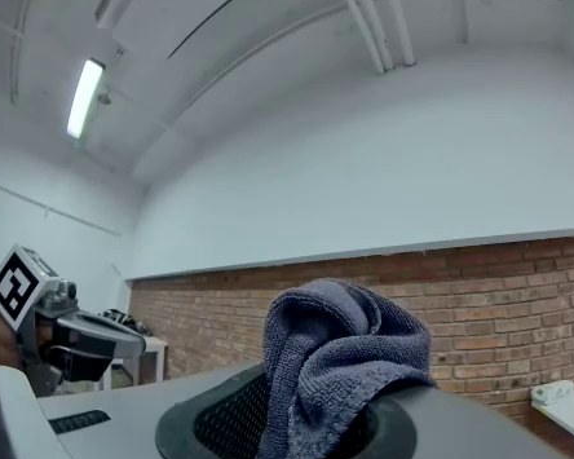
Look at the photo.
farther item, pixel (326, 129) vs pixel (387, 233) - Pixel (326, 129).
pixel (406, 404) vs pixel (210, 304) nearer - Pixel (406, 404).
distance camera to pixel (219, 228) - 1.41 m.
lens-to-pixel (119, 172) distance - 2.79 m.
